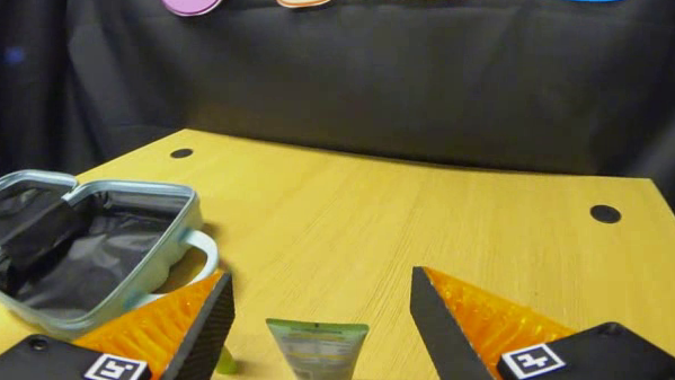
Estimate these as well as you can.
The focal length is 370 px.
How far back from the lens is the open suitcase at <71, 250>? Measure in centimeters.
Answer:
Approximately 41.4 centimeters.
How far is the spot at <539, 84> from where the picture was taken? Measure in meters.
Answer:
Around 0.538 meters.
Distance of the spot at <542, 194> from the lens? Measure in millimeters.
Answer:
Looks like 552 millimeters.
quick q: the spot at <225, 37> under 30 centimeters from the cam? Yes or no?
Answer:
No.
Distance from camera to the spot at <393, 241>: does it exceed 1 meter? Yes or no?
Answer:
No.
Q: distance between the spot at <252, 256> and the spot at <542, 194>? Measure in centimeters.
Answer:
Estimated: 47.4 centimeters.
